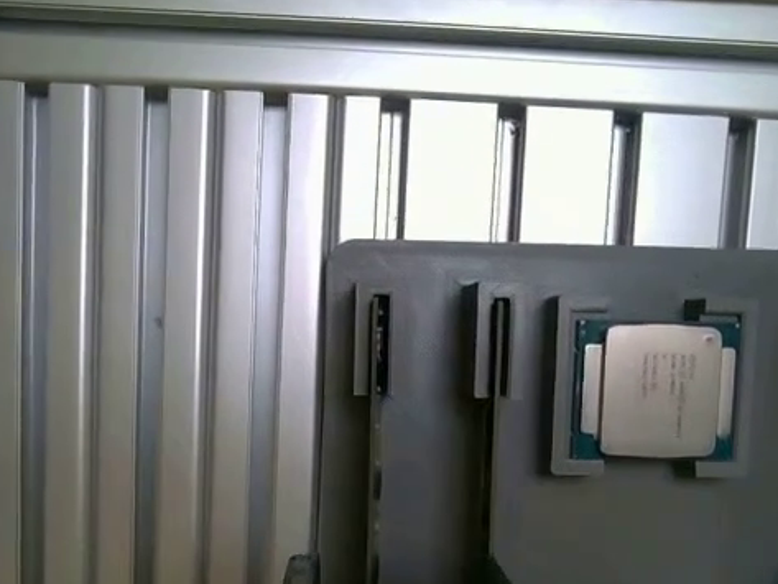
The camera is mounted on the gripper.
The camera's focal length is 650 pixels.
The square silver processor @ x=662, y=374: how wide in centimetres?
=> 3.8cm
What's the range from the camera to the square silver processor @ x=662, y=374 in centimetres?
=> 20.2cm
